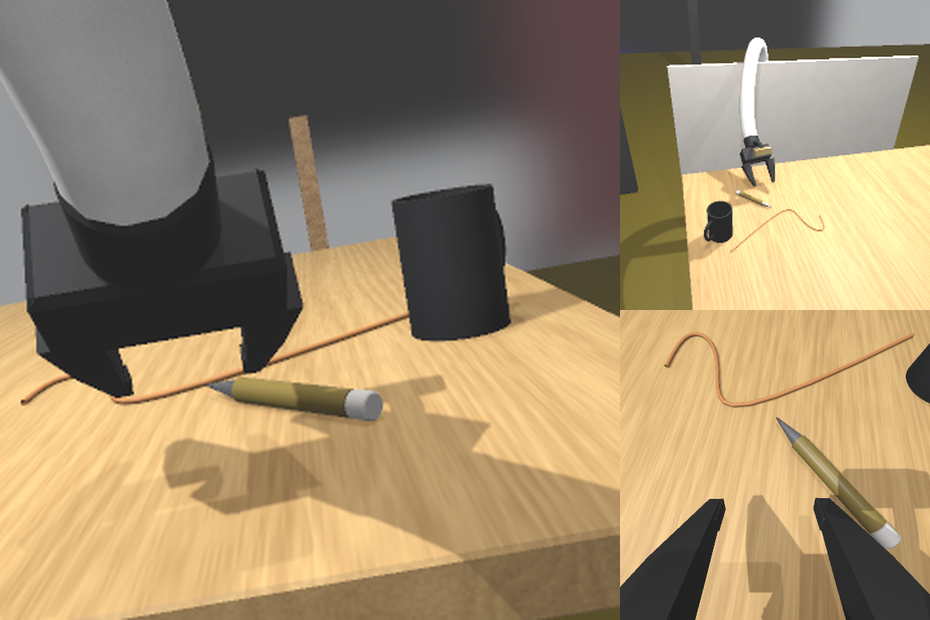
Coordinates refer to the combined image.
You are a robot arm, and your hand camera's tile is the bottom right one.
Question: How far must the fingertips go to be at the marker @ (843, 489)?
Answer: About 64 millimeters straight-line.

